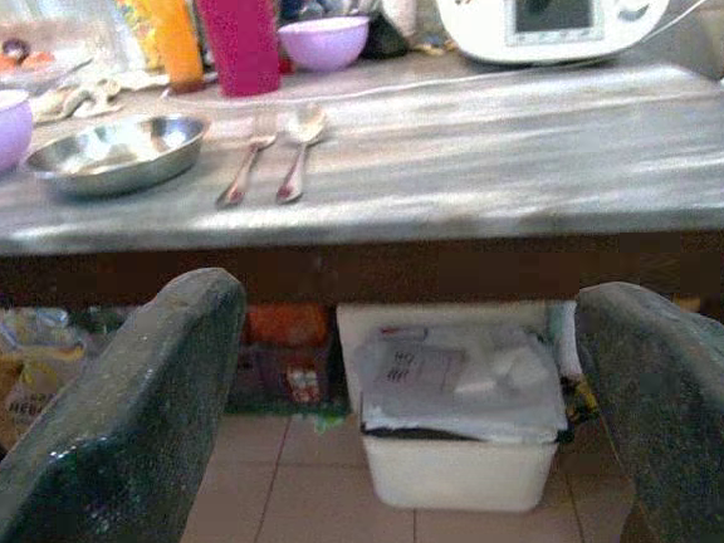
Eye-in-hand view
From where the picture was taken, the spot at pixel (x=184, y=21) is about seventy-two centimetres away.
In this image, the depth of the spot at pixel (x=43, y=84) is roughly seventy-three centimetres.
The depth of the spot at pixel (x=161, y=401) is seven centimetres.
When the spot at pixel (x=590, y=174) and the spot at pixel (x=471, y=400) are compared by distance to the camera, the closer is the spot at pixel (x=590, y=174).
Between the spot at pixel (x=463, y=385) and the spot at pixel (x=673, y=414), the one that lies farther from the camera is the spot at pixel (x=463, y=385).
